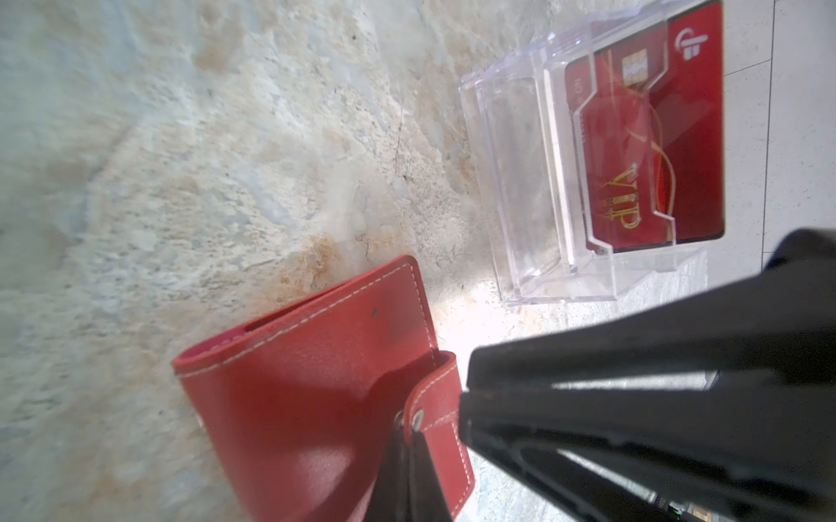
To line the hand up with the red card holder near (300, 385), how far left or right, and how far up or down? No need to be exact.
3 centimetres left and 2 centimetres up

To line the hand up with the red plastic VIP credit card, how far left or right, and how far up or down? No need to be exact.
11 centimetres right and 9 centimetres up

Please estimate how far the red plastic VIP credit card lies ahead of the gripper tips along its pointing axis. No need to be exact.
approx. 8 centimetres

